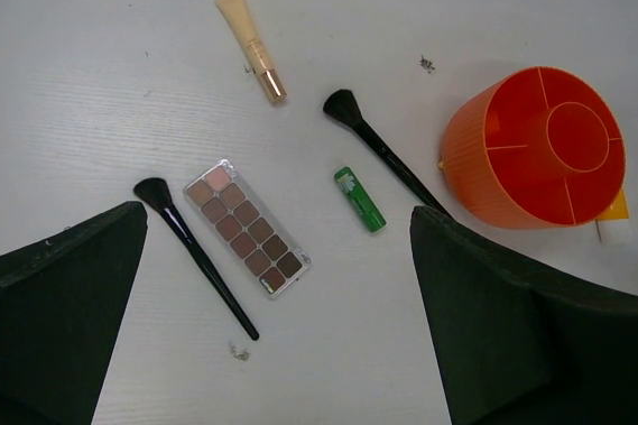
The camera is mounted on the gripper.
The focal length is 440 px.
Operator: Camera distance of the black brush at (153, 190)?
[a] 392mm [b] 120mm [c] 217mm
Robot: [a]
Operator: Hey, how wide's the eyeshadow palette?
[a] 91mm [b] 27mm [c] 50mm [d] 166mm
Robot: [c]
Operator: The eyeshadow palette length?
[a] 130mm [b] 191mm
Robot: [a]
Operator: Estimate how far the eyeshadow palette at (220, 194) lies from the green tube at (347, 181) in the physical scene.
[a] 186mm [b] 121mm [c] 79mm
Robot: [b]
